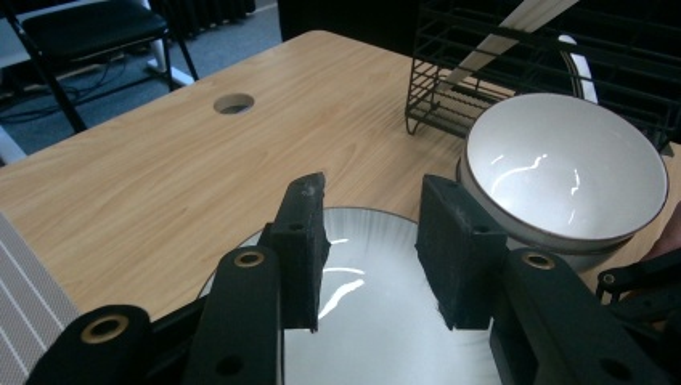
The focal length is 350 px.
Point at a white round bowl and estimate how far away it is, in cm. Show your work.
Pixel: (564, 172)
Endpoints: (495, 104), (629, 238)
Span in pixels = √((629 − 495)² + (238 − 104)²) = 190 px
True span ≈ 11.3 cm
Depth = focal length × true span / span in pixels = 350 × 11.3 / 190 = 20.8 cm
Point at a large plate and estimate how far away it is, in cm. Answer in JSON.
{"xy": [384, 340], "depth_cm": 21.5}
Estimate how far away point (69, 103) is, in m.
1.073
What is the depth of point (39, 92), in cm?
159.3
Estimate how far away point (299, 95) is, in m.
0.442
